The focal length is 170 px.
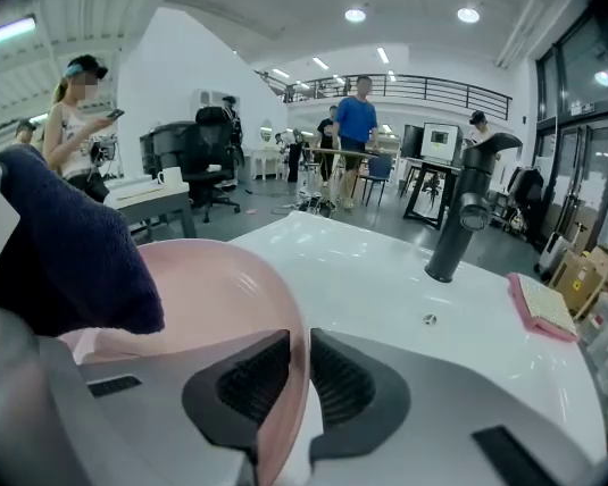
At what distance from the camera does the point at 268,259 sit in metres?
0.247

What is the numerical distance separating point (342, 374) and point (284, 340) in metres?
0.039

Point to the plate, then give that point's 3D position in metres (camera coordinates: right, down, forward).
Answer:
(215, 292), at (-0.087, 0.049, 0.154)

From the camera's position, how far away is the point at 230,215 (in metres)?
1.799

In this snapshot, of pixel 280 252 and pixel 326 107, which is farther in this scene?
pixel 326 107

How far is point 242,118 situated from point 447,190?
13.219ft

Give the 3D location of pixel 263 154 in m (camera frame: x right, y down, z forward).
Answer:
(-0.958, -2.090, 3.757)

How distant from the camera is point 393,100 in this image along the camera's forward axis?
381.1cm

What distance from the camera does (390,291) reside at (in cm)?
20.6

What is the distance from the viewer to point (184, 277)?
0.511ft

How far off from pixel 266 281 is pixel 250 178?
13.250 ft

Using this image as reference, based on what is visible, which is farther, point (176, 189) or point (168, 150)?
point (168, 150)

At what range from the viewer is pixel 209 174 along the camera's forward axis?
59.47 inches

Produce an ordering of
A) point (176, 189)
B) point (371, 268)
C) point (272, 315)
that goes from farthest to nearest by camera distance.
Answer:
point (176, 189) → point (371, 268) → point (272, 315)

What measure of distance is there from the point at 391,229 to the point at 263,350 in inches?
76.62

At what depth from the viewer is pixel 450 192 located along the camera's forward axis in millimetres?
1818

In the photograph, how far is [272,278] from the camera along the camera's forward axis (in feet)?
0.495

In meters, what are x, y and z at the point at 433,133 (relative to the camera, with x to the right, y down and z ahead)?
(1.545, -1.307, 1.573)
